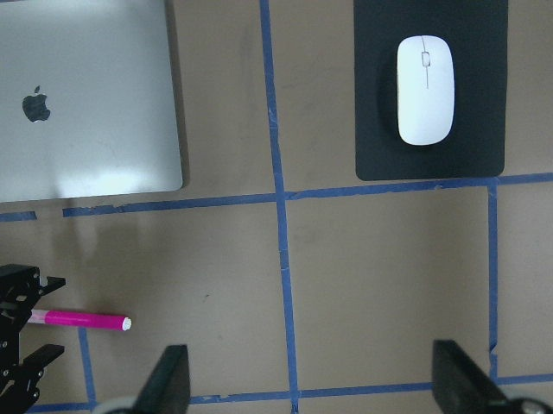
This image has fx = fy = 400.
Query: Compute the depth of the spot at column 304, row 204 in camera coordinates. Report lengths in cm. Leave out the unit.
Result: 45.4
Query: Report the point-to-point distance between the spot at column 94, row 223 and the spot at column 304, row 204. Report lengths in cm. Leave out the unit.
Result: 24.1
Query: What's the depth to the spot at column 216, row 401, in cm? Leave out the unit.
Result: 48.7
Query: Quick one: depth of the spot at column 94, row 223, in cm? Leave out the unit.
Result: 45.9
Query: How far back from the lens is the spot at column 227, row 34, in cm? Leave out the unit.
Result: 43.0
Query: I'd like the distance from the camera to the spot at column 254, row 123. Report lengths in cm. Leave out the unit.
Result: 44.2
Query: I'd like the distance from the camera to the spot at column 410, row 359. Report lengths in cm. Leave out the unit.
Result: 47.7
Query: How far off is the spot at column 399, row 257 from whoever took this picture, in cm? Leave out the unit.
Result: 46.1
